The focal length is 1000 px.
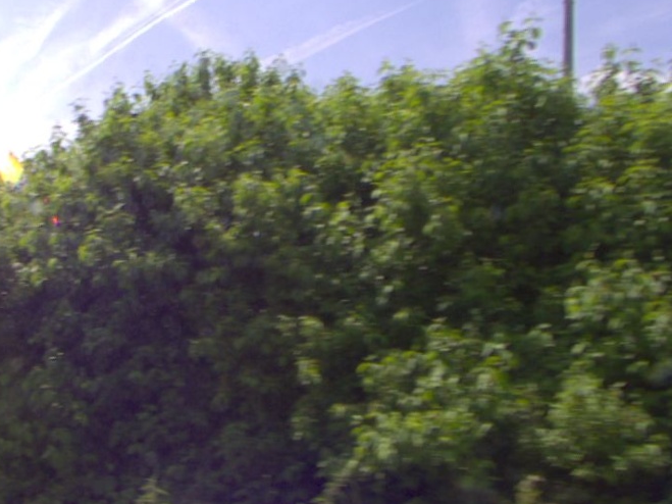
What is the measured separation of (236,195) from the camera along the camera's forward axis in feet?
21.7

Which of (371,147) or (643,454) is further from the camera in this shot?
(371,147)

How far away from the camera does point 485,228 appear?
20.8 feet

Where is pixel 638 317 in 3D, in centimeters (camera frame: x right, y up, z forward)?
(150, -34, 553)

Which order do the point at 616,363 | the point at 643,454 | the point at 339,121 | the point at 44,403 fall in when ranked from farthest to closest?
the point at 339,121
the point at 44,403
the point at 616,363
the point at 643,454

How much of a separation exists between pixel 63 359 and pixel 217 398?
109 cm

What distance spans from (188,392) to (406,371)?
6.12 ft

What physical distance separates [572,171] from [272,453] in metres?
2.38

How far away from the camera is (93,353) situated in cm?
624

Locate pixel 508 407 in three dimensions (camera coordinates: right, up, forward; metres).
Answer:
(0.84, -0.76, 5.29)

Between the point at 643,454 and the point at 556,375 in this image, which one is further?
the point at 556,375

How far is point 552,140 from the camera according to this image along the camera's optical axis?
22.5 feet

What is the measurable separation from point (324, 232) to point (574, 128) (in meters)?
1.64

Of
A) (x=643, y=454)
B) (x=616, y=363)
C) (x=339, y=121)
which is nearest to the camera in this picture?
(x=643, y=454)

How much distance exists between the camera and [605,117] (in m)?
6.80

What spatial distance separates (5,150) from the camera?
9920 millimetres

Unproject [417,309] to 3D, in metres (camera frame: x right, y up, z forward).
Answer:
(0.48, -0.35, 6.44)

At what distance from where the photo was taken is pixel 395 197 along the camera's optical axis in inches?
247

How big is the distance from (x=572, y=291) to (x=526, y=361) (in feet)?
1.67

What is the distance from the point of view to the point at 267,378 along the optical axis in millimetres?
6485

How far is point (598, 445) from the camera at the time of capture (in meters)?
5.13

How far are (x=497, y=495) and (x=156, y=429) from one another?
2194 mm

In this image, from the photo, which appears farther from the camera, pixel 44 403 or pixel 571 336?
pixel 44 403
